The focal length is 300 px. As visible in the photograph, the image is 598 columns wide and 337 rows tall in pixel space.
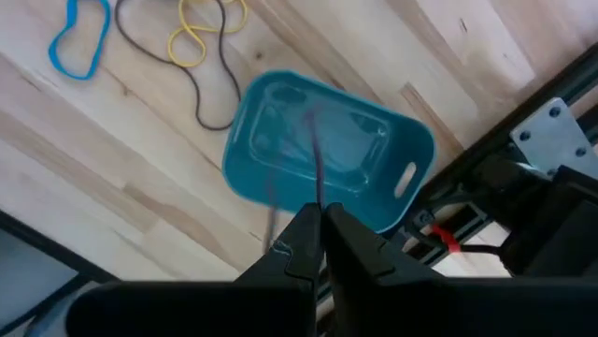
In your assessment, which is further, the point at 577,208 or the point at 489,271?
the point at 489,271

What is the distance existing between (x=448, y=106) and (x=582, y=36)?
0.402 ft

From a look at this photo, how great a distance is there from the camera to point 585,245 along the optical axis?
0.549 feet

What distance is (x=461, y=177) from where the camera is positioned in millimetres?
293

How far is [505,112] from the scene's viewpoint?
287mm

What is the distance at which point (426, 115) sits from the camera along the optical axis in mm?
286

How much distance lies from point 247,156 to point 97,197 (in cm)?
16.5

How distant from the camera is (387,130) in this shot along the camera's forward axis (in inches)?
11.18

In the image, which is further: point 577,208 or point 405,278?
point 577,208

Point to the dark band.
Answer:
(319, 169)

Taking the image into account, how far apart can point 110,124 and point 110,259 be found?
16.0cm

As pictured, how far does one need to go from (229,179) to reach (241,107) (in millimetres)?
55

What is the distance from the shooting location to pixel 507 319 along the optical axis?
0.036 meters

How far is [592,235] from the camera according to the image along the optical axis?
0.165 m

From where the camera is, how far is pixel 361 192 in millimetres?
304

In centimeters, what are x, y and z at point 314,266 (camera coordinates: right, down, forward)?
(0.4, 2.1, 6.4)

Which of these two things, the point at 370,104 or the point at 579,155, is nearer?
the point at 370,104

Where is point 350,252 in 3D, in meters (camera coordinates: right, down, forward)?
(0.013, 0.020, 0.072)
